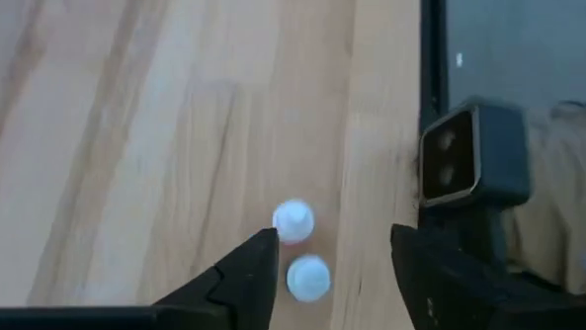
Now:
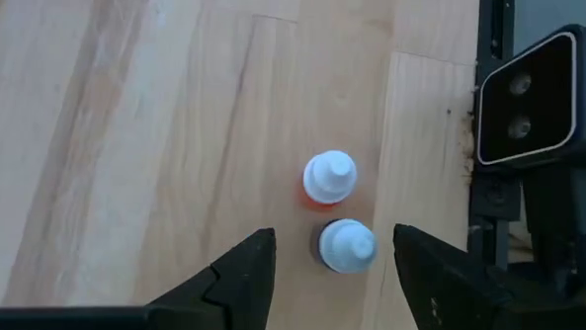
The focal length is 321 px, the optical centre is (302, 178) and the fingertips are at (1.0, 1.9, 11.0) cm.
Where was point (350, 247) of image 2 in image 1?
[308, 280]
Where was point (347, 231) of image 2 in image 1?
[306, 268]
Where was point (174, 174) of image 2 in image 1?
[167, 222]
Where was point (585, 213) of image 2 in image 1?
[498, 244]
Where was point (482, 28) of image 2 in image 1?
[423, 87]
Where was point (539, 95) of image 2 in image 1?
[459, 149]
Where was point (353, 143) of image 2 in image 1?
[316, 190]
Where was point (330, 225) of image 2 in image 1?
[295, 261]
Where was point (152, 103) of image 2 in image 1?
[148, 162]
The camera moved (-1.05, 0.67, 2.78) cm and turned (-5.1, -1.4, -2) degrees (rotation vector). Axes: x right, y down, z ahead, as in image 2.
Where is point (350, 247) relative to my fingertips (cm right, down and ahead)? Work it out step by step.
Same point in image 1: (308, 280)
Lens distortion: small
Without the rotation = (308, 280) rotated by (5.1, 1.4, 2) degrees = (313, 250)
Parallax in x = 313 - 350 = -37 px
Pixels from centre = 313 - 302 = 11 px
Depth = (focal length * move right - pixels from centre * move ahead) / parallax = (321 * (-1.05) - 11 * 2.78) / (-37) = (-337.05 - 30.58) / (-37) = -367.63 / (-37) = 9.9 cm
Right of the camera = (x - centre x) * depth / focal length = (350 - 302) * 9.9 / 321 = 1.5 cm
Down from the camera = (y - centre y) * depth / focal length = (247 - 178) * 9.9 / 321 = 2.1 cm
Offset = (right, down, depth) - fingertips = (1.5, 2.1, 9.9) - (1.0, 1.9, 11.0) = (0.5, 0.2, -1.1) cm
If I closed now, would that point be between the fingertips? yes
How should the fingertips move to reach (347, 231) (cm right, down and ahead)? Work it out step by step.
Same point in image 1: (306, 268)
Lens distortion: small
Without the rotation = (306, 268) rotated by (5.1, 1.4, 2) degrees = (311, 238)
Parallax in x = 311 - 347 = -36 px
Pixels from centre = 311 - 302 = 9 px
Depth = (focal length * move right - pixels from centre * move ahead) / parallax = (321 * (-1.05) - 9 * 2.78) / (-36) = (-337.05 - 25.02) / (-36) = -362.07 / (-36) = 10.1 cm
Right of the camera = (x - centre x) * depth / focal length = (347 - 302) * 10.1 / 321 = 1.4 cm
Down from the camera = (y - centre y) * depth / focal length = (231 - 178) * 10.1 / 321 = 1.7 cm
Offset = (right, down, depth) - fingertips = (1.4, 1.7, 10.1) - (1.0, 1.9, 11.0) = (0.4, -0.2, -0.9) cm
If I closed now, would that point be between the fingertips? yes
